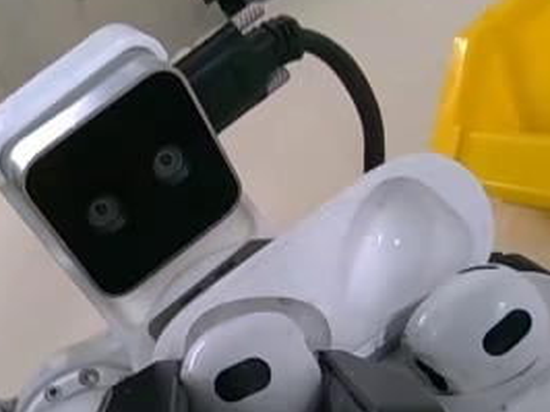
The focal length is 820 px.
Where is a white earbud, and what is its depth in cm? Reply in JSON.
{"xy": [476, 334], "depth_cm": 12.7}
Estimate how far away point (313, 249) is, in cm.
12.7
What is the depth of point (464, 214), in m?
0.129
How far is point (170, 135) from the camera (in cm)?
17.3
